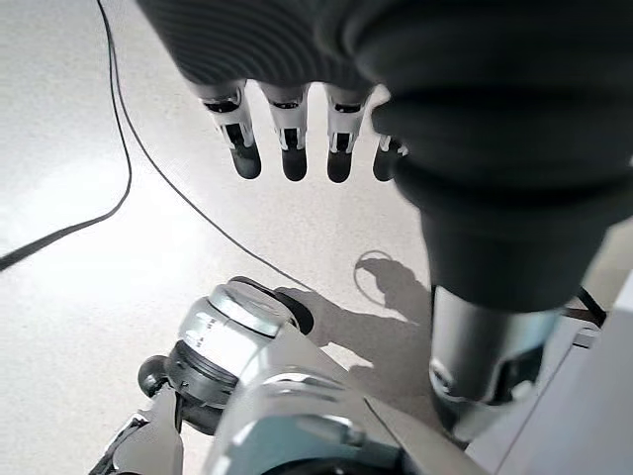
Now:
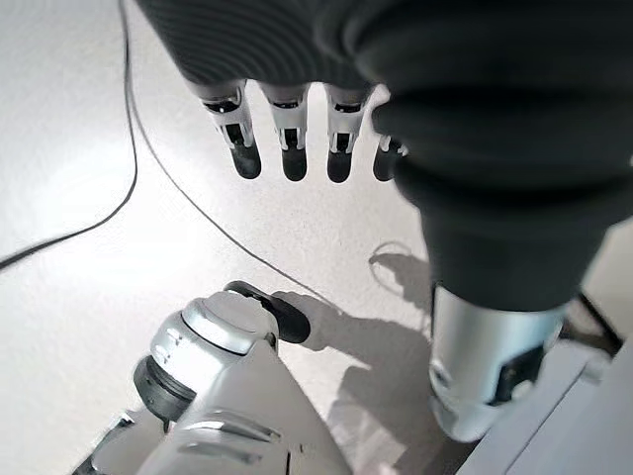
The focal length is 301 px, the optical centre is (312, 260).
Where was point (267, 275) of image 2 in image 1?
[266, 271]
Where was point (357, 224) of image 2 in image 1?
[351, 216]
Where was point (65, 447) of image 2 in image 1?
[68, 460]
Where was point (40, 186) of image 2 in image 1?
[29, 192]
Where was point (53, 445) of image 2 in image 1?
[56, 459]
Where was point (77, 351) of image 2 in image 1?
[76, 359]
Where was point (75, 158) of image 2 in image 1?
[65, 162]
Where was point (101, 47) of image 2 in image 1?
[87, 51]
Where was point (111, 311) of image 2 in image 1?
[110, 315]
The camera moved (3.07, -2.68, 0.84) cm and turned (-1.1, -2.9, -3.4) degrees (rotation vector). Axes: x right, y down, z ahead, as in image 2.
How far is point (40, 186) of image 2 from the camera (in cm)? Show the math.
Match in image 1: (29, 192)
Lens distortion: small
Without the rotation = (29, 192) rotated by (1.1, 2.9, 3.4) degrees = (60, 173)
Parallax in x = 60 − 40 = 20 px
Pixels from centre = 60 − 312 = -252 px
Depth = (focal length × move right − pixels from centre × move ahead) / parallax = (301 × 3.07 − (-252) × 0.84) / 20 = (924.07 − (-211.68)) / 20 = 1135.75 / 20 = 56.8 cm
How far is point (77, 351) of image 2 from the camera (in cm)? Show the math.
Match in image 1: (76, 359)
Lens distortion: small
Without the rotation = (76, 359) rotated by (1.1, 2.9, 3.4) degrees = (96, 336)
Parallax in x = 96 − 77 = 19 px
Pixels from centre = 96 − 312 = -216 px
Depth = (focal length × move right − pixels from centre × move ahead) / parallax = (301 × 3.07 − (-216) × 0.84) / 19 = (924.07 − (-181.44)) / 19 = 1105.51 / 19 = 58.2 cm
